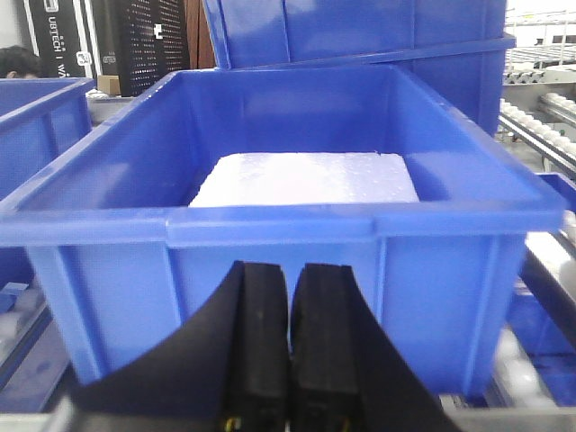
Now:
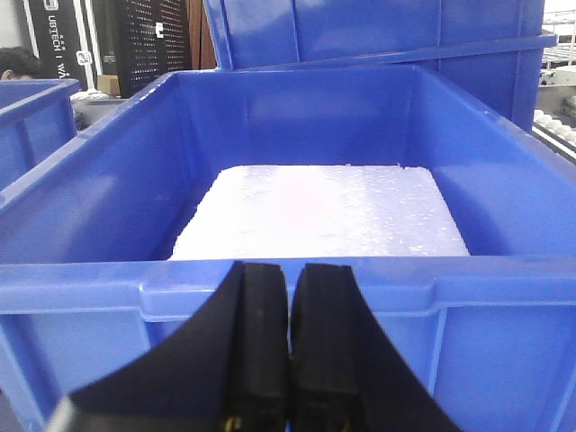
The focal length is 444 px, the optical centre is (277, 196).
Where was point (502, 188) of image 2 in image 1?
[450, 164]
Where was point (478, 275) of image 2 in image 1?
[405, 213]
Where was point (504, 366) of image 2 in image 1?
[433, 288]
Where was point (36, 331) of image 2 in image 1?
[82, 259]
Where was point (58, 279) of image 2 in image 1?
[107, 218]
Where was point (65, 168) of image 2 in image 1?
[95, 149]
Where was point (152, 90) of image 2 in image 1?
[160, 87]
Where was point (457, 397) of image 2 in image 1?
[400, 313]
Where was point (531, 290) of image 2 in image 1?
[443, 223]
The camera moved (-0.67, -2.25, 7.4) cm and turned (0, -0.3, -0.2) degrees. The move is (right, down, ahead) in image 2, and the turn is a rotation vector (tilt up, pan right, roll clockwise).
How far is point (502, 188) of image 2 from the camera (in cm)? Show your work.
Same point in image 1: (450, 164)
Lens distortion: small
Without the rotation = (450, 164) rotated by (0, 0.3, 0.2) degrees = (453, 165)
Parallax in x = 453 - 502 = -49 px
Pixels from centre = 453 - 277 = 176 px
Depth = (focal length · move right - pixels from centre · move ahead) / parallax = (444 · (-0.67) - 176 · 7.4) / (-49) = (-297.48 - 1302.4) / (-49) = -1599.88 / (-49) = 32.7 cm
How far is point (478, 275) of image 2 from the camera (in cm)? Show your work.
Same point in image 1: (405, 213)
Lens distortion: small
Without the rotation = (405, 213) rotated by (0, 0.3, 0.2) degrees = (407, 213)
Parallax in x = 407 - 478 = -71 px
Pixels from centre = 407 - 277 = 130 px
Depth = (focal length · move right - pixels from centre · move ahead) / parallax = (444 · (-0.67) - 130 · 7.4) / (-71) = (-297.48 - 962) / (-71) = -1259.48 / (-71) = 17.7 cm
